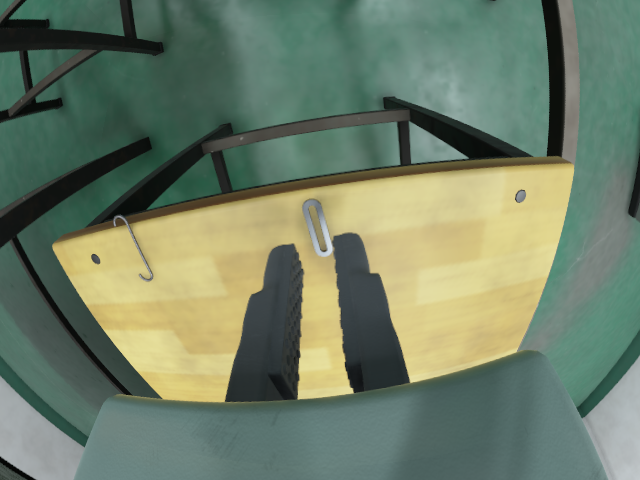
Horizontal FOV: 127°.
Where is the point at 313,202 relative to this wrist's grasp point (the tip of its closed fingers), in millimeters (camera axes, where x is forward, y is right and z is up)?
(-8, -2, 12)

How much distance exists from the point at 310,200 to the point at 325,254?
0.029m

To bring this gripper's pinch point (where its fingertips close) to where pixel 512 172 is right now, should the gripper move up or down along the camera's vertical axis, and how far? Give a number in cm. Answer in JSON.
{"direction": "up", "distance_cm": 3.0}

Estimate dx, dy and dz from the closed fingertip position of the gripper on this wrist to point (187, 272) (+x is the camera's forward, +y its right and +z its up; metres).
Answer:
(0.013, -0.072, -0.022)

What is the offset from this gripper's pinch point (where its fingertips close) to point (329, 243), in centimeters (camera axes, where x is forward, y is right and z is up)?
(0.2, 0.6, -0.6)

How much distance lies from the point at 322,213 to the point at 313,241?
1.5 cm

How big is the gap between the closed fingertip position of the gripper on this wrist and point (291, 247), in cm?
2.7

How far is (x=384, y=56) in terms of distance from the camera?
45.9 centimetres

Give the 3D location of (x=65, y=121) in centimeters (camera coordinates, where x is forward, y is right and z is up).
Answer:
(47.6, -63.3, 29.5)

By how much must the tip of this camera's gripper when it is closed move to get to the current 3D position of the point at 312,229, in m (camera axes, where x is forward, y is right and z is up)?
(-0.002, -0.002, 0.001)

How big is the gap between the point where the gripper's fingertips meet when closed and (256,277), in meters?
0.043

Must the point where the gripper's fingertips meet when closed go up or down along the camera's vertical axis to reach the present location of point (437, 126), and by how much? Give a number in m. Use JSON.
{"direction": "up", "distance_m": 0.113}

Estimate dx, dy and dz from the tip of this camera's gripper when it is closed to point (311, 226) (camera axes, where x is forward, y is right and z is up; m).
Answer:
(-0.002, -0.003, 0.002)

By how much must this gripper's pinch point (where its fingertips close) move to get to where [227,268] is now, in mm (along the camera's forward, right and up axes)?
(11, -47, -19)

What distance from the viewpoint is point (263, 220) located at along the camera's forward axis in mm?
132

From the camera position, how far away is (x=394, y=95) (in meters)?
0.499

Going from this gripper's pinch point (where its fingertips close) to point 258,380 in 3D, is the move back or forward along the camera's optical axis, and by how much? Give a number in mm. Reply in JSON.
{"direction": "back", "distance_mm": 75}

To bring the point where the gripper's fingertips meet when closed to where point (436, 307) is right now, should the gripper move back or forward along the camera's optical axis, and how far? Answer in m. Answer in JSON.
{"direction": "forward", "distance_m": 0.029}

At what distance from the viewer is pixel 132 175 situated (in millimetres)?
564
